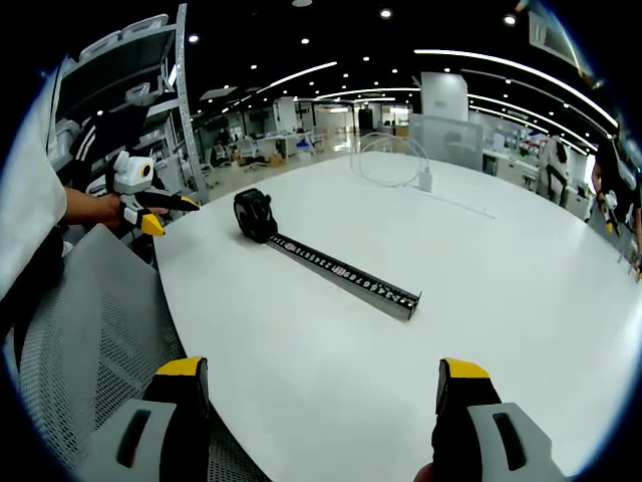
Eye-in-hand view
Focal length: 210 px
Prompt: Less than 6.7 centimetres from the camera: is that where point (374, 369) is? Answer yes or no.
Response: no

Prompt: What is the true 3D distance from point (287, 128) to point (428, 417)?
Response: 600.7 centimetres

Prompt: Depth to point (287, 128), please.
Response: 486.9 centimetres

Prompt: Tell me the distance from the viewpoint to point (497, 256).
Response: 25.9 centimetres

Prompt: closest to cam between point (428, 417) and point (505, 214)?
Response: point (428, 417)

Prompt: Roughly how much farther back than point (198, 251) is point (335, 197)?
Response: 13.0 centimetres

